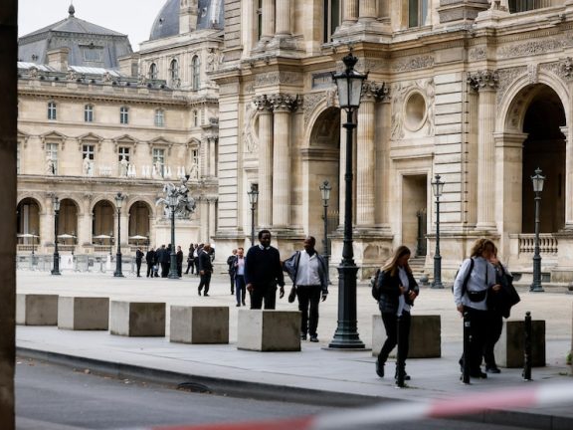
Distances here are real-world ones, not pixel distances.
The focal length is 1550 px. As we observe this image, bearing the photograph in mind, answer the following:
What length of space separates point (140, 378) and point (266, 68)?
1777 inches

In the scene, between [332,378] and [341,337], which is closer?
[332,378]

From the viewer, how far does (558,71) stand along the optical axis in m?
52.7

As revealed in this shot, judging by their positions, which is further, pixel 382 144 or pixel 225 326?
pixel 382 144

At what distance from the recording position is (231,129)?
6974 centimetres

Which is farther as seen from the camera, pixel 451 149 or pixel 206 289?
pixel 451 149

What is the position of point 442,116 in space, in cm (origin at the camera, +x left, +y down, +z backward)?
(-578, -364, -5771)

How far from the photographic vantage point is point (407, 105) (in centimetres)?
6021

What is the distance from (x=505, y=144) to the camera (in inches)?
2184

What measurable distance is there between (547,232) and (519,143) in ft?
17.8

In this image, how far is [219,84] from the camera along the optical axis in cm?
7080

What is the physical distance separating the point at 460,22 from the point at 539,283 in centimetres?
1156

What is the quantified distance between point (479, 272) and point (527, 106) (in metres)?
37.4

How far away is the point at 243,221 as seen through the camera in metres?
69.2

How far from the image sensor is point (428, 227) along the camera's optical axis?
5843 centimetres

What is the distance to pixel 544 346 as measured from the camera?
20844mm

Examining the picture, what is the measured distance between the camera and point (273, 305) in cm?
2767

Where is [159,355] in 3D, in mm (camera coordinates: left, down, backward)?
(1900, 2109, -23257)

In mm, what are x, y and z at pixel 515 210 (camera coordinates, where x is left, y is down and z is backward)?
(-8222, -161, -55725)

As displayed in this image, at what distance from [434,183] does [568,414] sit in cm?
4099

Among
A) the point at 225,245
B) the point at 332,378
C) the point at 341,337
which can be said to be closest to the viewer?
the point at 332,378

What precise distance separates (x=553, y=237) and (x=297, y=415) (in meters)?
38.1

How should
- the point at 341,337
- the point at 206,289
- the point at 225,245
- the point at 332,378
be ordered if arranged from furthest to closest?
the point at 225,245
the point at 206,289
the point at 341,337
the point at 332,378
